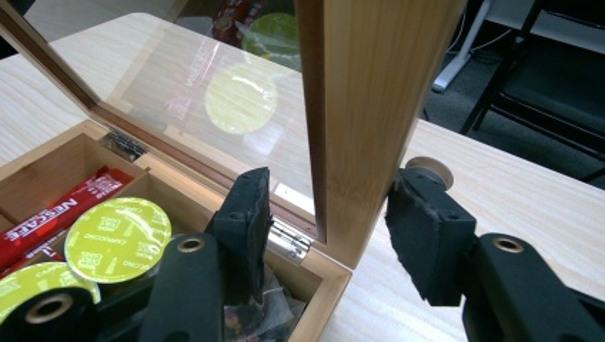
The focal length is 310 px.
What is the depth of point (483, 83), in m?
1.633
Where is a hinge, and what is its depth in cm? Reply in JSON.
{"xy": [288, 242], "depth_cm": 18.1}
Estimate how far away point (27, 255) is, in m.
0.188
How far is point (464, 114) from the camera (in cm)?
143.5
